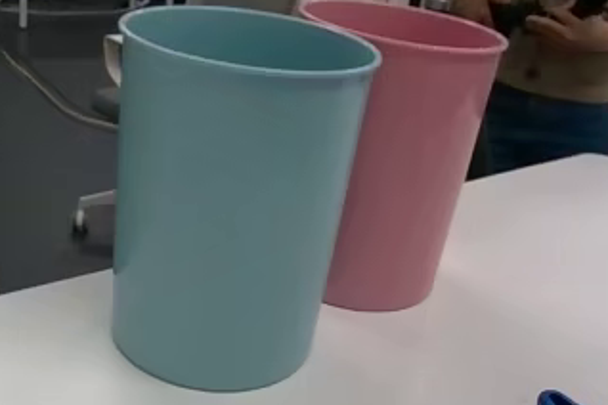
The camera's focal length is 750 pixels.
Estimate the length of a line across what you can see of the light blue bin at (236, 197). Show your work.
Physical size ≈ 13.3 cm
Opposite edges: (117, 195), (343, 203)
Apparent size = sqrt((343 - 117)^2 + (203 - 195)^2) = 226 px
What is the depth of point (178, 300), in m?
0.436
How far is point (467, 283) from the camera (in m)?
0.651
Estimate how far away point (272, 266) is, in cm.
43.0
